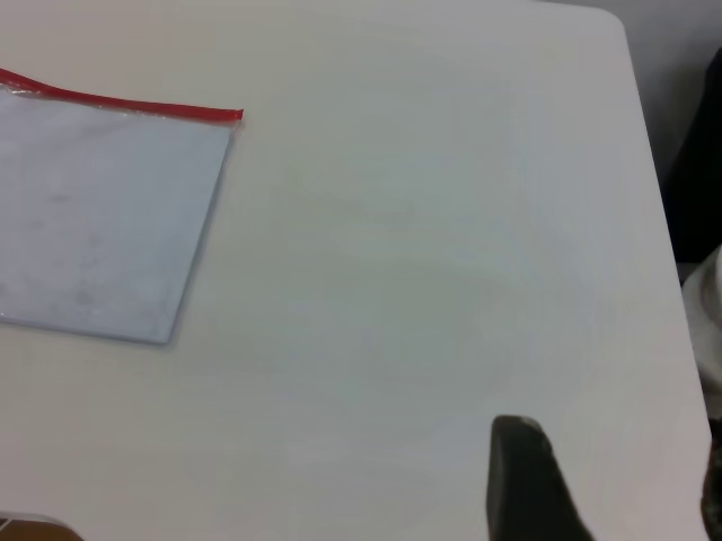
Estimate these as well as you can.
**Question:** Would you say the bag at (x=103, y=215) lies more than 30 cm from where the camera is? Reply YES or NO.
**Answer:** YES

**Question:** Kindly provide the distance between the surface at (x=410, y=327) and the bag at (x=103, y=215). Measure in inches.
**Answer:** 10.3 in

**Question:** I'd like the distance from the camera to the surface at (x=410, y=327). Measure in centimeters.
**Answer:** 52.5 cm

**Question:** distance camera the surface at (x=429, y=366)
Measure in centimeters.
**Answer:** 50.9 cm

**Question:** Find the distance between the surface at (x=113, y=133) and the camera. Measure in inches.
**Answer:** 23.6 in

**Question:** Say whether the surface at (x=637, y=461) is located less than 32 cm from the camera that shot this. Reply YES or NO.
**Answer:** NO

